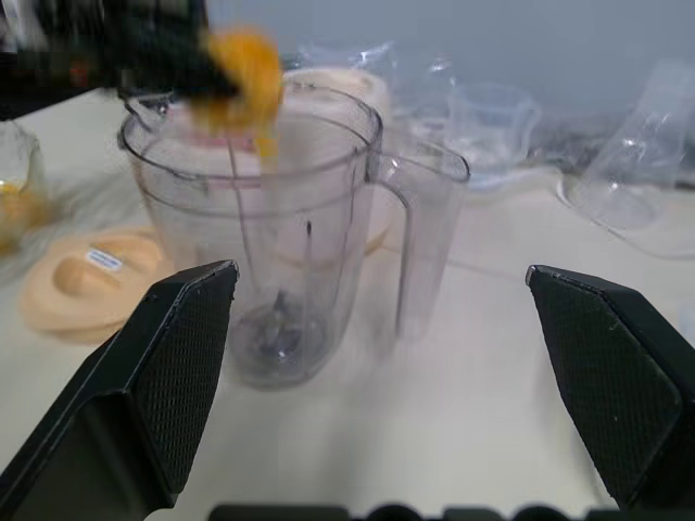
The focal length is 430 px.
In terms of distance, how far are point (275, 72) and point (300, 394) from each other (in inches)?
7.85

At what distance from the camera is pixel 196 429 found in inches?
2.98

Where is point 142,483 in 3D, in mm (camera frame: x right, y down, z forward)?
(-30, 34, 64)

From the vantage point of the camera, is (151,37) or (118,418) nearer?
(118,418)

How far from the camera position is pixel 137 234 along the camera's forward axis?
1.305 ft

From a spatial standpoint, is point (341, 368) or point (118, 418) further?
point (341, 368)

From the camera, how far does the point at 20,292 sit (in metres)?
0.358

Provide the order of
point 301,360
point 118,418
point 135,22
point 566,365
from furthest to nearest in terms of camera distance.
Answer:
point 301,360 → point 135,22 → point 566,365 → point 118,418

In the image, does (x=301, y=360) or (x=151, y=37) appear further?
(x=301, y=360)

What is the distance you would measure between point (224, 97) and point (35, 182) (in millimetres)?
342

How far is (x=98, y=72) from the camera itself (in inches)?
7.73

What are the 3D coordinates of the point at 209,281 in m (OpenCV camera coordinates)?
(-0.026, 0.005, 0.084)

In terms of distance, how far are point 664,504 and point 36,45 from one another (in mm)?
256

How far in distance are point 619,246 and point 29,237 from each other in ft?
1.918

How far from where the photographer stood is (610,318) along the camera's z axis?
0.072 meters

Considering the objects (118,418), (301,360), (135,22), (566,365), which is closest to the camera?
(118,418)

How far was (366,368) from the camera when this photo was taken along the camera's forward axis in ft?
1.006

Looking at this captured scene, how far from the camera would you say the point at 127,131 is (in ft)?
0.717

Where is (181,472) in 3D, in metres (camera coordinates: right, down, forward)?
(-0.027, 0.036, 0.070)

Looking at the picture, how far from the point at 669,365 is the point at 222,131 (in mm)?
208

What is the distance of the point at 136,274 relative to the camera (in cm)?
35.7

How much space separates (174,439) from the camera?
68 millimetres

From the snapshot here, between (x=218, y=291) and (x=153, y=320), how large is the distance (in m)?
0.022
